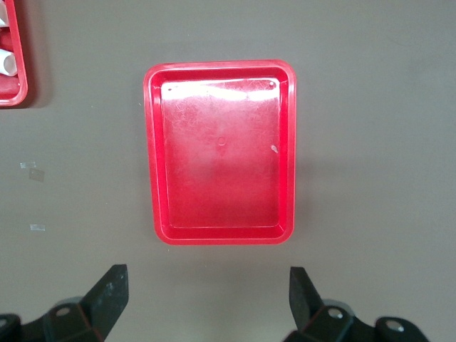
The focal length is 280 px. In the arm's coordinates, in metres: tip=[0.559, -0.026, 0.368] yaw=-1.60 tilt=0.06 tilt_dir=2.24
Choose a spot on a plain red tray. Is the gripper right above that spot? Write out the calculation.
Plain red tray: at (221, 117)
Where the gripper would land: (231, 173)
Error right in the picture ≈ -0.018 m
Error up in the picture ≈ 0.104 m
Picture right, in the arm's axes = (cos(yaw), sin(yaw)) = (cos(-1.60), sin(-1.60)) = (-0.029, -1.000)
Picture up, in the arm's axes = (-sin(yaw), cos(yaw)) = (1.000, -0.029)
Move = error right · picture right + error up · picture up = -0.018 · (-0.029, -1.000) + 0.104 · (1.000, -0.029) = (0.105, 0.015) m
New position = tip + move = (0.559, -0.026) + (0.105, 0.015) = (0.664, -0.011) m
Length of the move = √(0.105² + 0.015²) = 0.106 m
Lined up (within 0.02 m)? 0.106 ≥ 0.02, so no
